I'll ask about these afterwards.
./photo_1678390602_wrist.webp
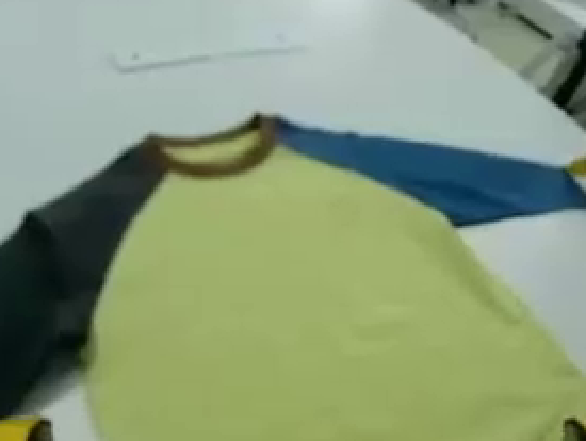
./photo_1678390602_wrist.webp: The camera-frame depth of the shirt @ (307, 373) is 29.7 centimetres.
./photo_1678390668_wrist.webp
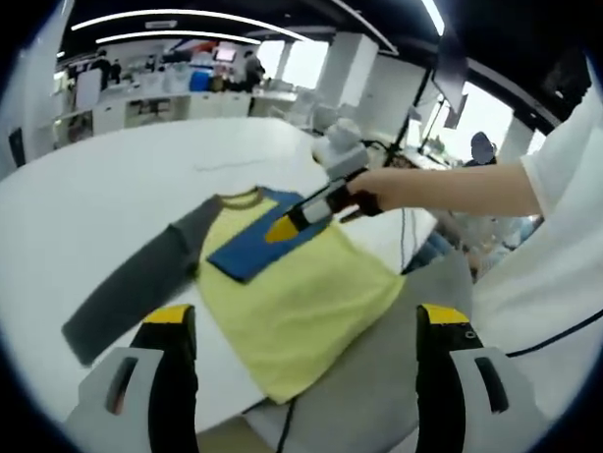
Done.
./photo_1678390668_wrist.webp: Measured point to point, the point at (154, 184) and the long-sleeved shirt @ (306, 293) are 47.7 centimetres apart.
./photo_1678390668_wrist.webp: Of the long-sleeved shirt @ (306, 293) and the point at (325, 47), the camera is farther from the point at (325, 47).
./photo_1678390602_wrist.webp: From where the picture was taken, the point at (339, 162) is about 46.1 centimetres away.
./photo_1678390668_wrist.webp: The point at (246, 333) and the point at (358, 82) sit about 491.1 centimetres from each other.
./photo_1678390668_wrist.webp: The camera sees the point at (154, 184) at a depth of 45.0 centimetres.
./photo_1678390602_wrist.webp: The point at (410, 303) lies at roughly 35.8 centimetres from the camera.
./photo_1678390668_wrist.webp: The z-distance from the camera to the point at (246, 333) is 26.4 centimetres.
